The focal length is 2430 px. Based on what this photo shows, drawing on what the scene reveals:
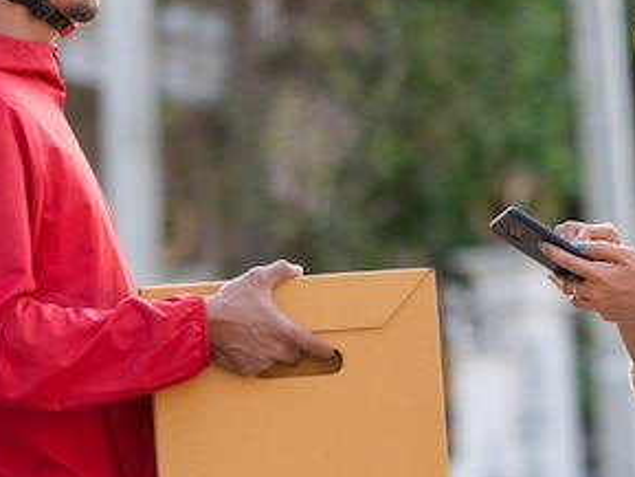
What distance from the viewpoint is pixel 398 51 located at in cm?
1630

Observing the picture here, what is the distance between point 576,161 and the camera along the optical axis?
55.8 ft

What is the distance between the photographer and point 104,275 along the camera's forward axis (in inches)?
135

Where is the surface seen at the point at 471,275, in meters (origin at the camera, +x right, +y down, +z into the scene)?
(0.99, 0.24, 15.53)

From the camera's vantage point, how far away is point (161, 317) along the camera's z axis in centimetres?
331

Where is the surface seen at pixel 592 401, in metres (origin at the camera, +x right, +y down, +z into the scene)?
(1.94, 1.15, 17.15)

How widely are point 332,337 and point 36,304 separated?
0.43m

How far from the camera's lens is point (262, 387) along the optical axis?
3.41 m

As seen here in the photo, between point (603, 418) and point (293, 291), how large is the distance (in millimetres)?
10102

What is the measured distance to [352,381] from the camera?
11.2 feet

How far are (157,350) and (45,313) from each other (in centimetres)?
16

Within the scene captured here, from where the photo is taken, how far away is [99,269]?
343 cm

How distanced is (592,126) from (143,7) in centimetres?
330

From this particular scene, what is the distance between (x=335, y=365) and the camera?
345 centimetres

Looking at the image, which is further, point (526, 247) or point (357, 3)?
point (357, 3)

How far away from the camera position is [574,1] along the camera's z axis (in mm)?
13962

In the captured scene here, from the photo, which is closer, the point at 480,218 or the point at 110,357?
the point at 110,357

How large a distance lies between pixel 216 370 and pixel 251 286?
130 millimetres

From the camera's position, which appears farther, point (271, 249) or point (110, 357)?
point (271, 249)

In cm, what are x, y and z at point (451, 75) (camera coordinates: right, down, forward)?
(89, -107, 1601)

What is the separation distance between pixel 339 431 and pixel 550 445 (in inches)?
462
